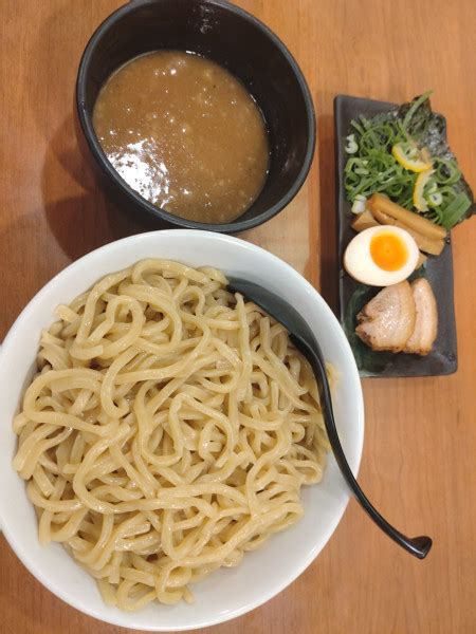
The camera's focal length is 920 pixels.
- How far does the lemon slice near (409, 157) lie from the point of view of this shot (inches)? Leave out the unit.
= 27.1
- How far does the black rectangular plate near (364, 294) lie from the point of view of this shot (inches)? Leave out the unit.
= 26.1
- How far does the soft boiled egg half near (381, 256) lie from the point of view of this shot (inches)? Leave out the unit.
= 25.7
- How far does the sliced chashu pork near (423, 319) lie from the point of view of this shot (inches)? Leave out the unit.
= 26.2
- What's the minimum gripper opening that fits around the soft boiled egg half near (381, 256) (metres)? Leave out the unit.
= 0.042
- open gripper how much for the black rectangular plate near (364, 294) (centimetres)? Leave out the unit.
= 8.4
